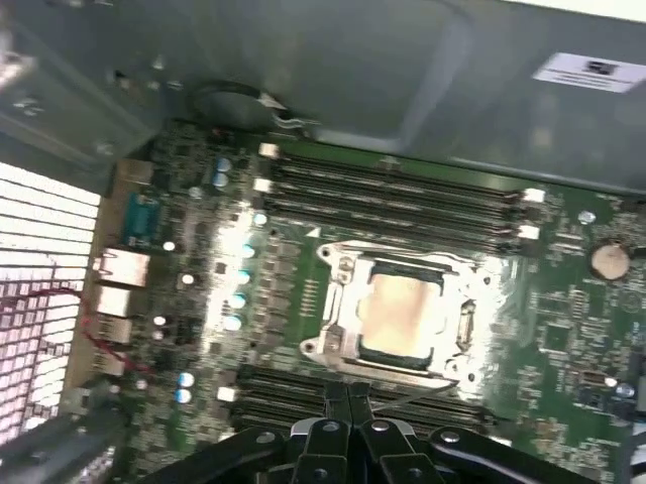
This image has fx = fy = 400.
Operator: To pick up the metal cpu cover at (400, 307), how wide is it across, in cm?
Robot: Around 8.3 cm, I'd say.
